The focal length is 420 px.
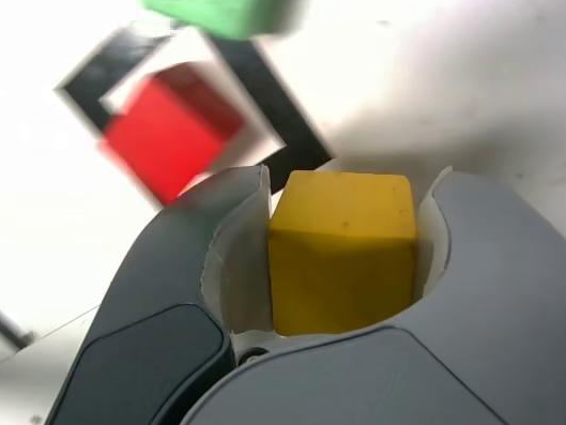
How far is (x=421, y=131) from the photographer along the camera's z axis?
0.190 metres

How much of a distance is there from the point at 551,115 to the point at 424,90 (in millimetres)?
54

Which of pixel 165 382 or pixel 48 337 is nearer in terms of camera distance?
pixel 165 382

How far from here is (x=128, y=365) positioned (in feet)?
0.215

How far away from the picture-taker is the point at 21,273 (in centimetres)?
27.2

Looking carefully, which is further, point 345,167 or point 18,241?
point 18,241

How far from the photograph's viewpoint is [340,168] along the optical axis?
204mm

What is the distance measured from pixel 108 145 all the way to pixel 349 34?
0.111 m

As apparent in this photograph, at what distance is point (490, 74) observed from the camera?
0.175 meters

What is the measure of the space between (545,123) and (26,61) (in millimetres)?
245

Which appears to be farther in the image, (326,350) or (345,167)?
(345,167)

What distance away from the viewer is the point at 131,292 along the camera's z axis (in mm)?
78

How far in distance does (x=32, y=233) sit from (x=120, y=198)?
72mm

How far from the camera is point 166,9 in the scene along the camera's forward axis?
14.4 cm

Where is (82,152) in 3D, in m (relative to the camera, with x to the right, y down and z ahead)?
(-0.109, -0.033, 0.223)

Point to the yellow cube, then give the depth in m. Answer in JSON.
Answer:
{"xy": [341, 251], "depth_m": 0.111}

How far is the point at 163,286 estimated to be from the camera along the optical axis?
0.259 ft

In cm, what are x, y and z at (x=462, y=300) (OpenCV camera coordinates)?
(2.8, 1.4, 6.7)

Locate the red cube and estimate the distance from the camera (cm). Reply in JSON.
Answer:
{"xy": [171, 136], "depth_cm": 16.6}
